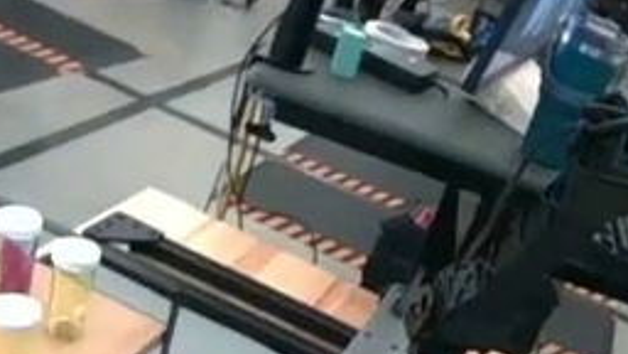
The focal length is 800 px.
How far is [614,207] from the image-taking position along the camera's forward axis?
1.749 feet

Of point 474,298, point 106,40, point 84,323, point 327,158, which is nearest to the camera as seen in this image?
point 84,323

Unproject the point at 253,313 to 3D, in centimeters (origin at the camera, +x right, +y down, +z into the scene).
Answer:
(-6.0, 14.0, 82.0)

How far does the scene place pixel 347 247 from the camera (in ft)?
8.536

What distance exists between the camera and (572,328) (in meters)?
2.615

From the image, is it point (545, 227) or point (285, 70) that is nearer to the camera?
point (545, 227)

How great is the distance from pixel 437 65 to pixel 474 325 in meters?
0.674

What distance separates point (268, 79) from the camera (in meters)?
1.063

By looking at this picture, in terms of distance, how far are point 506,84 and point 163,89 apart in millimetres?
2477

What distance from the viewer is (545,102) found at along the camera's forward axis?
1015mm

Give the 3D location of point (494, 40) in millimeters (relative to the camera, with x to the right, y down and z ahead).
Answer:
(229, -170, 1011)

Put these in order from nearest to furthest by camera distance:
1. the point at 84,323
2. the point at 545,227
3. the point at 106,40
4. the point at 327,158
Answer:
the point at 84,323
the point at 545,227
the point at 327,158
the point at 106,40

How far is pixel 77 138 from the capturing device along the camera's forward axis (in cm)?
288.7

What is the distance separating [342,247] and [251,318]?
5.876 feet

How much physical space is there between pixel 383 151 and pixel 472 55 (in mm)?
425

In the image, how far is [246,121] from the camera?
3.831 feet

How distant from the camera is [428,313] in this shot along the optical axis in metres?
0.735

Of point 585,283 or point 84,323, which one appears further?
point 585,283

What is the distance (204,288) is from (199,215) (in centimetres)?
15.6

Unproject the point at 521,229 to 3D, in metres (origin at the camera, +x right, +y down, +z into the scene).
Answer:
(0.169, 0.042, 0.633)

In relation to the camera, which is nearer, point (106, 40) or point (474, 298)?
point (474, 298)

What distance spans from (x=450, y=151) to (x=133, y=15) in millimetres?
3338

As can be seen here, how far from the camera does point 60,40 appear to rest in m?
3.596
